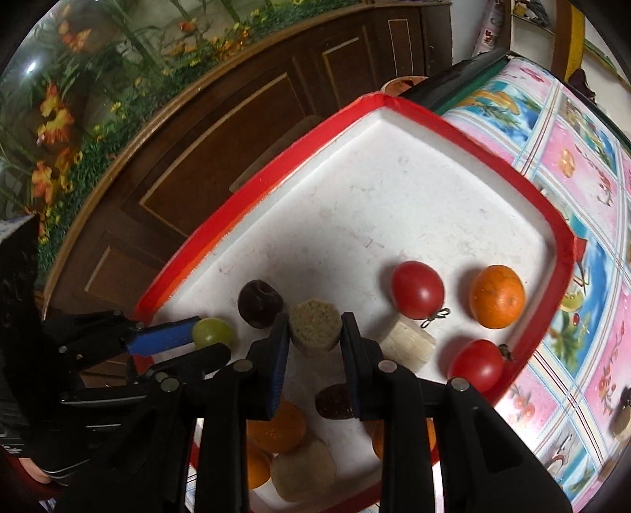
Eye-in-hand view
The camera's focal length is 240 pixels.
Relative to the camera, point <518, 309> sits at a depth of 95 millimeters.
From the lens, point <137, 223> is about 653 millimeters away.
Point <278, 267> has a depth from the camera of 166 millimeters.
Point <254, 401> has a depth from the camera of 69 millimeters.
